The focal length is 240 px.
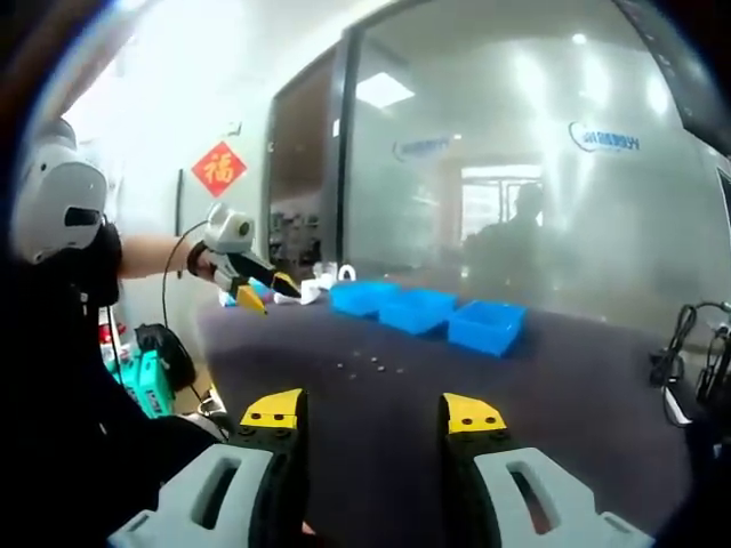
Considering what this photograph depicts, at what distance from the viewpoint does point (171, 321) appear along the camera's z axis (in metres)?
1.282

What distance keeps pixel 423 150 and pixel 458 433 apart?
0.871 m

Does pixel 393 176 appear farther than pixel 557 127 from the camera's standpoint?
Yes

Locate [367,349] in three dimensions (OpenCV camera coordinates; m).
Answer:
(-0.019, 0.113, 0.394)

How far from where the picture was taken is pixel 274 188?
163.9cm

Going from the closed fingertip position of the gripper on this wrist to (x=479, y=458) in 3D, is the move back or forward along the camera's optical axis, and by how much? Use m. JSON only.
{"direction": "back", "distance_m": 0.073}

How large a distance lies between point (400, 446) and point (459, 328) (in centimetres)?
25.7

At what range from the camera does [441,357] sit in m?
0.365

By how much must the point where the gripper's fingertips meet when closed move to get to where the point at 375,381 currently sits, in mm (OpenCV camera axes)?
(-15, 76, 173)

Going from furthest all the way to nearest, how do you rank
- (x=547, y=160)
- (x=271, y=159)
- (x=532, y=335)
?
1. (x=271, y=159)
2. (x=547, y=160)
3. (x=532, y=335)

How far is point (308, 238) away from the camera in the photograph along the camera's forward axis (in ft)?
4.712

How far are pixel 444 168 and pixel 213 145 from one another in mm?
1675

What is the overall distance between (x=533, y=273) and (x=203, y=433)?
86.0 cm

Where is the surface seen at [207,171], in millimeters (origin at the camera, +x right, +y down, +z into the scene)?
(-1244, -804, 1303)

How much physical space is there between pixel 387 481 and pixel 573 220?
2.291 feet

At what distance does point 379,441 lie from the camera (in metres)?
0.194

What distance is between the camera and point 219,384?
0.830 feet

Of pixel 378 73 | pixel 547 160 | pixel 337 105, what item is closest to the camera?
pixel 547 160

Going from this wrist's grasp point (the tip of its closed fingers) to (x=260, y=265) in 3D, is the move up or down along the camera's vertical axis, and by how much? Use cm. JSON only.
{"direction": "up", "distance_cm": 8.2}

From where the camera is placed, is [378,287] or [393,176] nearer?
[378,287]

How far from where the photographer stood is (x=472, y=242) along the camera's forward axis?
705mm

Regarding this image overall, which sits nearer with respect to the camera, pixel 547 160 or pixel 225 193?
pixel 547 160

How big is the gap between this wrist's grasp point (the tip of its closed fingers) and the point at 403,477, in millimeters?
107

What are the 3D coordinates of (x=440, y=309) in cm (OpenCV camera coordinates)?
(13.0, 5.8, 49.5)

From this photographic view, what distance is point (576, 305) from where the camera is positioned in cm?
50.6

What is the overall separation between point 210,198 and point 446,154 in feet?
5.243

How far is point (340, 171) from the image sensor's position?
1.008 m
